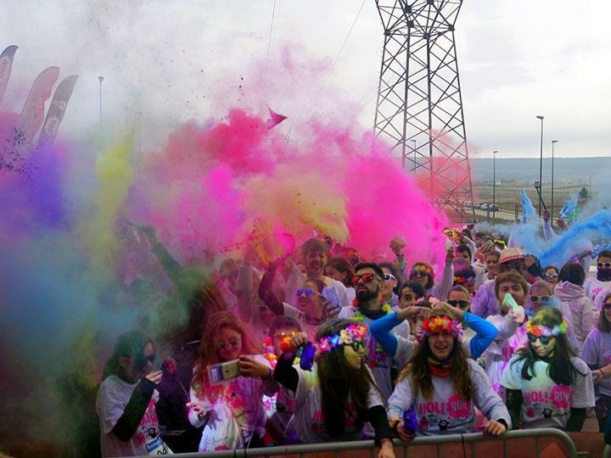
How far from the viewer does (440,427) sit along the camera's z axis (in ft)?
13.8

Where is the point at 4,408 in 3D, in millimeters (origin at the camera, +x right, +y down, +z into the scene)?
(-2070, 1235, 5152)

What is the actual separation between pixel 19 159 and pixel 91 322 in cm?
124

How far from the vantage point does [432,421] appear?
166 inches

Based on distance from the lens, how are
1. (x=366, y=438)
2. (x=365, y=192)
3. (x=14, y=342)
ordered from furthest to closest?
(x=365, y=192) → (x=14, y=342) → (x=366, y=438)

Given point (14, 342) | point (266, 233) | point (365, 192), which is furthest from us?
point (365, 192)

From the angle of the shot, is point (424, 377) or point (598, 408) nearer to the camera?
point (424, 377)

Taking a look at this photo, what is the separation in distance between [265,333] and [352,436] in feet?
5.56

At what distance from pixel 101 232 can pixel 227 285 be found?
4.01 ft

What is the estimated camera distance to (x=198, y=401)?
4395mm

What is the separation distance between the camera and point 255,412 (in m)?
4.44

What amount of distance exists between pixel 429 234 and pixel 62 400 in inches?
270

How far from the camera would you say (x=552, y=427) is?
4375 mm

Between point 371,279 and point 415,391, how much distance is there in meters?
1.18

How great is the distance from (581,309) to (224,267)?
339 cm

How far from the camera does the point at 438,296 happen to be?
7.64m

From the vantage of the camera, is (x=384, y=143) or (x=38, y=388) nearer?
(x=38, y=388)

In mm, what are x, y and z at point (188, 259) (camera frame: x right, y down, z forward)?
(-945, 244, 6066)

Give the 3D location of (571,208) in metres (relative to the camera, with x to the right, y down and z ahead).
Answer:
(5.52, -0.43, 15.53)

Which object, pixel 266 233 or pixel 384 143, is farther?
pixel 384 143

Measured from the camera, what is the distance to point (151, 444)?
4367mm

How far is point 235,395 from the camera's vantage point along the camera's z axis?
4402mm

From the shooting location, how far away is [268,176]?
7117 mm
